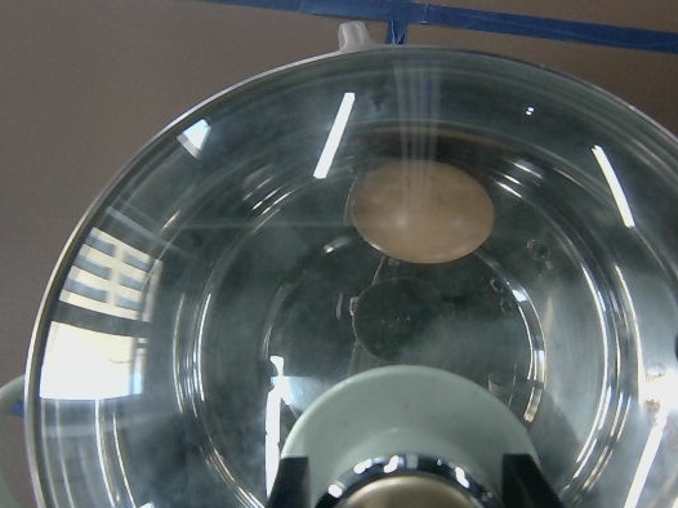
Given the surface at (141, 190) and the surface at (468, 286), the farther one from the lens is the surface at (468, 286).
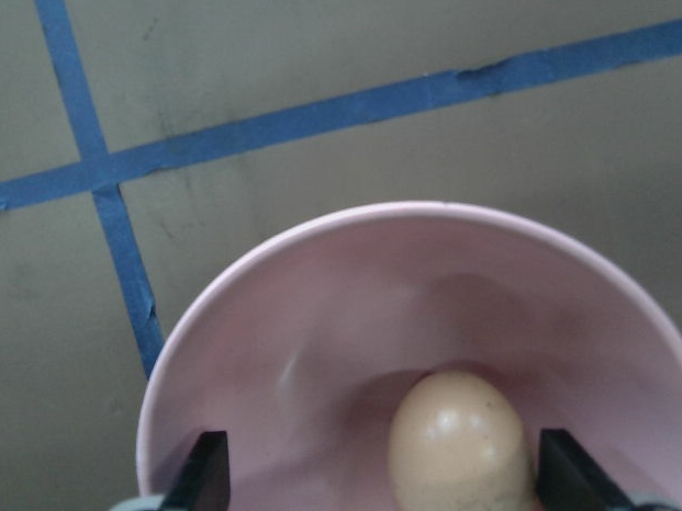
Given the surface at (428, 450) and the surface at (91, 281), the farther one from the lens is the surface at (91, 281).
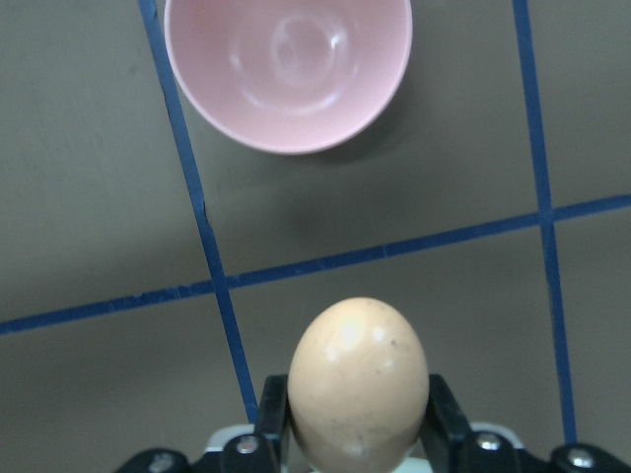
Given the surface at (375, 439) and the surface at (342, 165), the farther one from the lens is the surface at (342, 165).
